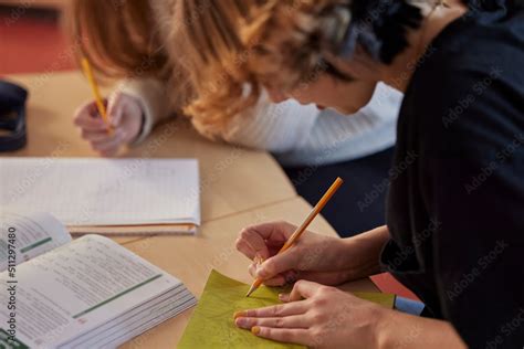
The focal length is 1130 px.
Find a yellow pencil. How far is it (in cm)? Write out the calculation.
Location: (303, 226)
Opposite edges: (245, 296), (341, 178)
Size in pixels = sqrt((341 - 245)^2 + (296 - 178)^2) = 152 px
Physical size: about 16.0 cm
Depth = focal length * physical size / size in pixels = 1130 * 16.0 / 152 = 118.9 cm
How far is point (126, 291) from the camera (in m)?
1.14
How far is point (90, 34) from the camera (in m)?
1.53
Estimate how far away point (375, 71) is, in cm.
110.6
